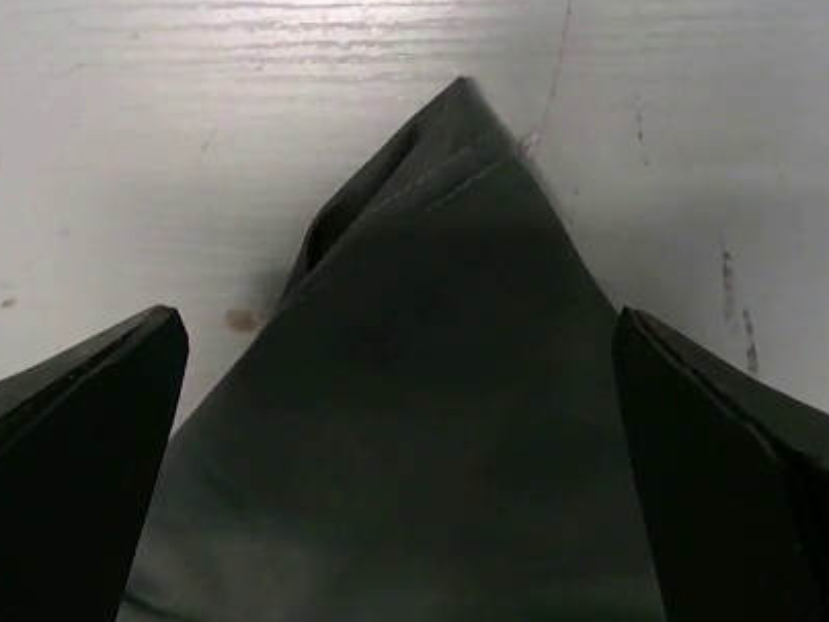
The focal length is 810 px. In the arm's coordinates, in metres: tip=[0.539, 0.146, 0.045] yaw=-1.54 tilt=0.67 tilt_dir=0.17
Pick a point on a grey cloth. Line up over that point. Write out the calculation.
Grey cloth: at (392, 534)
Spot straight below the gripper: (415, 293)
Offset right in the image ~ -0.006 m
Offset up in the image ~ -0.061 m
Image right, in the arm's axes = (cos(yaw), sin(yaw)) = (cos(-1.54), sin(-1.54)) = (0.031, -1.000)
Image up, in the arm's axes = (-sin(yaw), cos(yaw)) = (1.000, 0.031)
Move = offset right * image right + offset up * image up = -0.006 * (0.031, -1.000) + (-0.061) * (1.000, 0.031) = (-0.061, 0.004) m
New position = tip + move = (0.539, 0.146) + (-0.061, 0.004) = (0.478, 0.150) m
Length of the move = sqrt((-0.061)**2 + 0.004**2) = 0.061 m
Lined up to begin with (within 0.02 m)? 0.061 >= 0.02, so no
